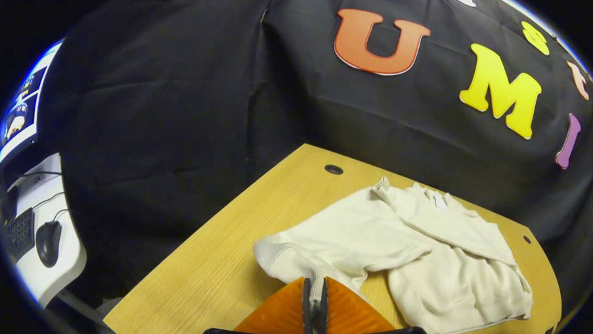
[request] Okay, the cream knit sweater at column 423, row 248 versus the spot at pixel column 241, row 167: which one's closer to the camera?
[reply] cream knit sweater at column 423, row 248
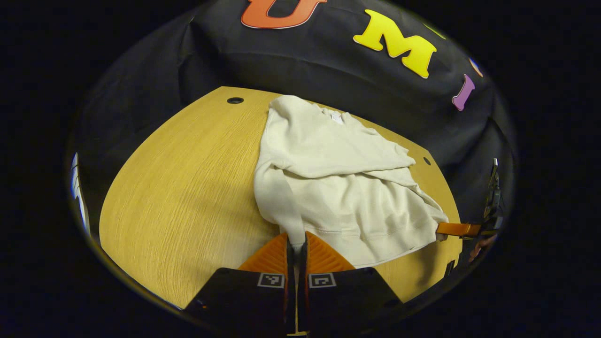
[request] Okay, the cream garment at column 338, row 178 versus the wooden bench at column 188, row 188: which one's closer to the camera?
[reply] wooden bench
